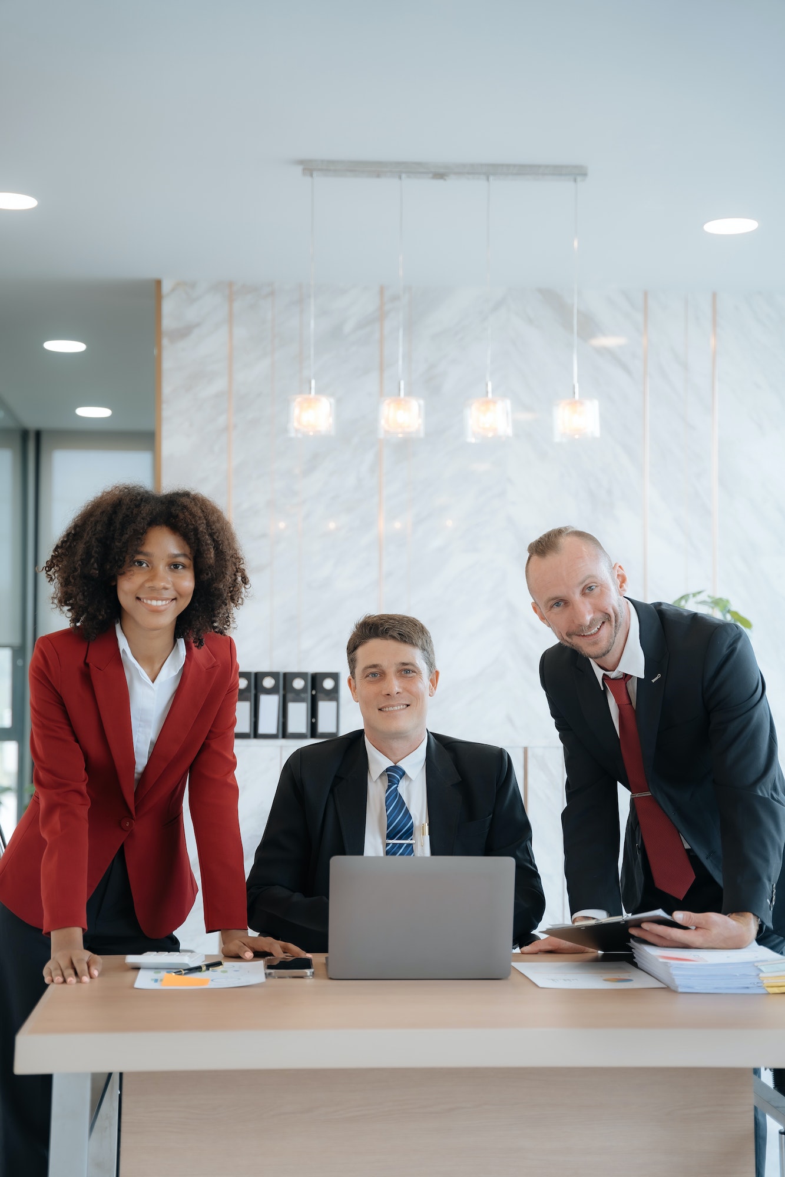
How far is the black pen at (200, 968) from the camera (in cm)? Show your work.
Edge pixels: (176, 973), (221, 960)
Real span parallel to the image plane ≈ 8.3 cm
Span in the image = √((221 - 176)² + (973 - 960)²) = 47 px
Focal length ≈ 1110 px
Depth = focal length · real span / span in the image = 1110 · 8.3 / 47 = 196.0 cm
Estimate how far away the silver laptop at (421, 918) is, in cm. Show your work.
Edge pixels: (328, 918), (512, 918)
Real span parallel to the image plane ≈ 31.4 cm
Span in the image = 512 - 328 = 184 px
Depth = focal length · real span / span in the image = 1110 · 31.4 / 184 = 189.4 cm
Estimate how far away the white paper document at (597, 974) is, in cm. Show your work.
Edge pixels: (512, 963), (663, 986)
Real span parallel to the image plane ≈ 27.3 cm
Span in the image = √((663 - 512)² + (986 - 963)²) = 153 px
Depth = focal length · real span / span in the image = 1110 · 27.3 / 153 = 198.1 cm
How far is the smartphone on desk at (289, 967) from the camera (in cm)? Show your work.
Edge pixels: (265, 966), (313, 966)
Real span parallel to the image plane ≈ 8.6 cm
Span in the image = 313 - 265 = 48 px
Depth = focal length · real span / span in the image = 1110 · 8.6 / 48 = 198.9 cm
